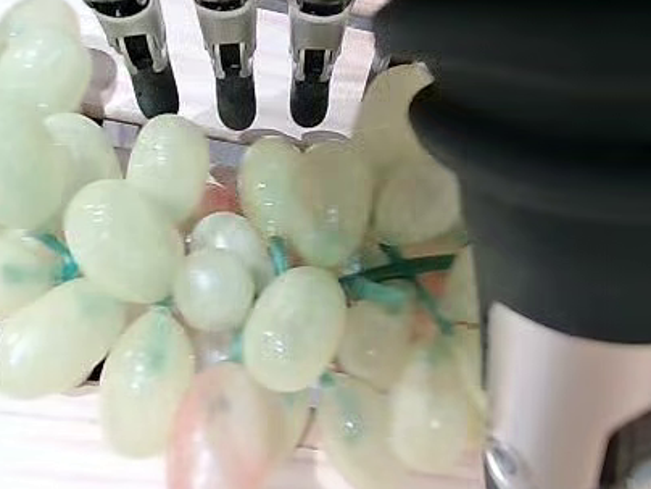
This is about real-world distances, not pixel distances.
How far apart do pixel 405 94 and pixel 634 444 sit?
0.075 meters

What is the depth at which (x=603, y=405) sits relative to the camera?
0.226ft

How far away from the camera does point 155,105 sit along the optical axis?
0.148m

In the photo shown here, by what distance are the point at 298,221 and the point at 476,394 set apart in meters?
0.049

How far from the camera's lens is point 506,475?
8.6cm

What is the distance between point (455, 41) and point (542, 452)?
6.0 centimetres

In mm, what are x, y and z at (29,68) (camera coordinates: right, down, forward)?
(-70, -42, 112)

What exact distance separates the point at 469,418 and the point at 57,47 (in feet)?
0.407

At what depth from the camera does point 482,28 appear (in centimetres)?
4.8

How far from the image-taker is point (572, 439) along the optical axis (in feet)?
0.242

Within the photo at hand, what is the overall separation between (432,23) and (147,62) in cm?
10.2

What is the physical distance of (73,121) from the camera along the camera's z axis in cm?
11.6

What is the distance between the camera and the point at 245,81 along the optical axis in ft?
0.520

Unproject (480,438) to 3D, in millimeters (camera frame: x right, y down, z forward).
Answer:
(30, 38, 104)

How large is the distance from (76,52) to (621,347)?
126 mm

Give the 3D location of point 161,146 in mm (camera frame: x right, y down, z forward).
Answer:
(-37, -22, 110)

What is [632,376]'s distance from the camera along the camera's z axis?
0.217 feet

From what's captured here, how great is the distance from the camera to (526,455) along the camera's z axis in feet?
0.262
